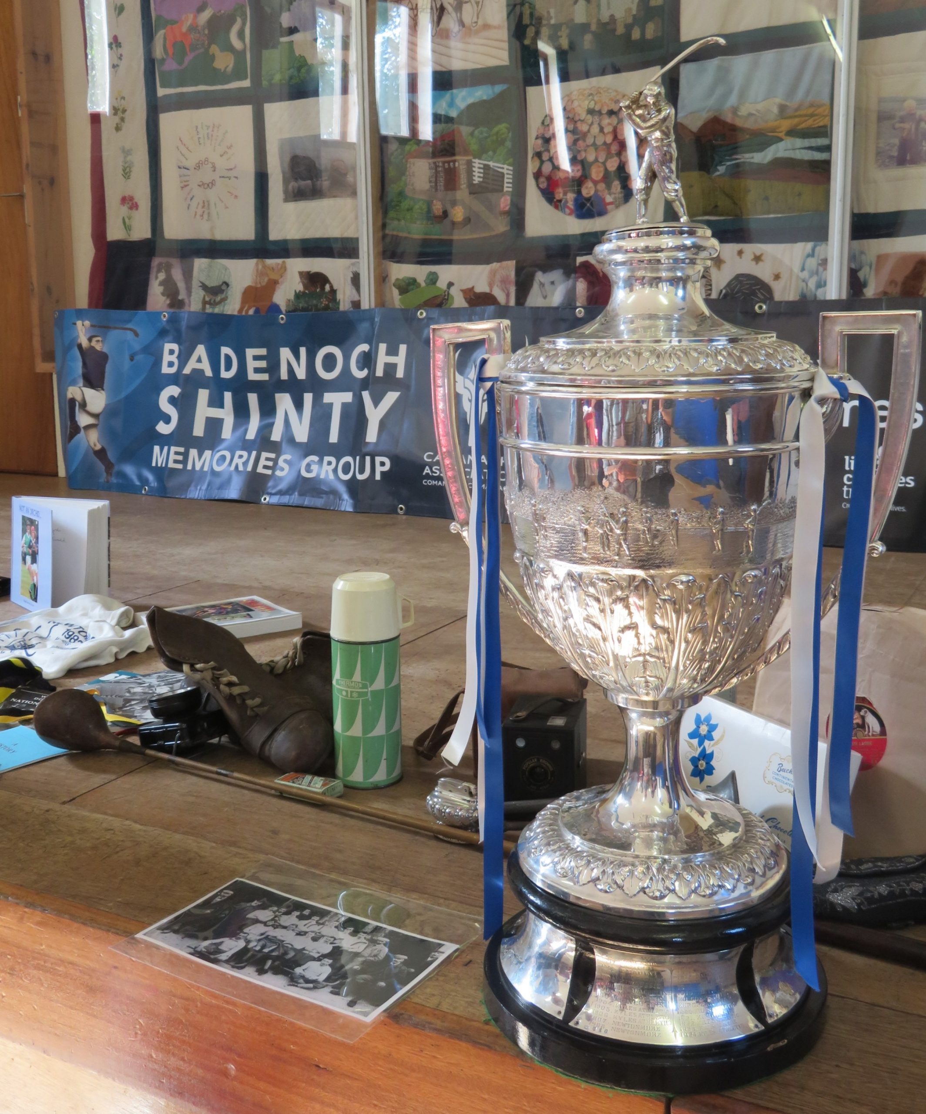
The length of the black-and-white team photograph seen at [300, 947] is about 0.25 meters.
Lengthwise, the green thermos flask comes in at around 0.24 meters.
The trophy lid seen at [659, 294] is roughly 0.26 meters across.
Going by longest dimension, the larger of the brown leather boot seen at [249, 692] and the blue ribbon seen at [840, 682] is the blue ribbon.
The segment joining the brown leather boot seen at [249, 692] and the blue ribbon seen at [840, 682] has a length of 0.86 meters.
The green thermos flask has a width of 0.08 meters.
